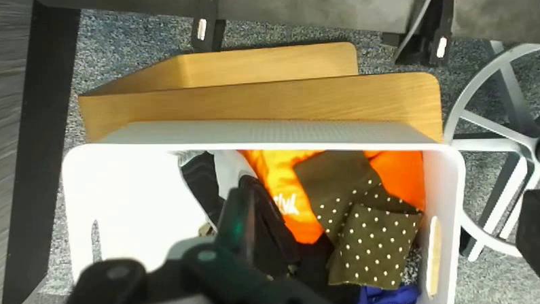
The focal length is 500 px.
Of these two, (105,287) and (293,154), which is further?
(293,154)

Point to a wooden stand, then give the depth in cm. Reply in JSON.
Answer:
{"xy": [265, 98], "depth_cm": 62.1}

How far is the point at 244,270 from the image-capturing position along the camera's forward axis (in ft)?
0.364

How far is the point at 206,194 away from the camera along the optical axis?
62.4 centimetres

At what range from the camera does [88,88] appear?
1.322 meters

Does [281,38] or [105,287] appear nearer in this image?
[105,287]

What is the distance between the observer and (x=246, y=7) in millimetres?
516

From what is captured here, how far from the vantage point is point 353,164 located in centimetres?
57.1

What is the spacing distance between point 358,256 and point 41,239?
3.473ft

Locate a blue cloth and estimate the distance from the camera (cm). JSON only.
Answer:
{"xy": [391, 300], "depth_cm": 60.6}

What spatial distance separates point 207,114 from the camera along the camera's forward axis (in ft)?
2.038

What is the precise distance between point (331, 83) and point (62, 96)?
2.910ft

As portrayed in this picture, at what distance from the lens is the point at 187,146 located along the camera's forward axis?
1.549 ft

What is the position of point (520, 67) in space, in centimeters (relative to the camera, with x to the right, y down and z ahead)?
(67.1, -22.6, 129.8)

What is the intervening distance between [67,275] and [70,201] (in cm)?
107.3

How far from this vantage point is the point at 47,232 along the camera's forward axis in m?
1.378

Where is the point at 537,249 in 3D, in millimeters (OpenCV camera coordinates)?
(81, 29, 147)

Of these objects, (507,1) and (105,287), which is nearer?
(105,287)

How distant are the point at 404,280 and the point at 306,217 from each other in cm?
13.6
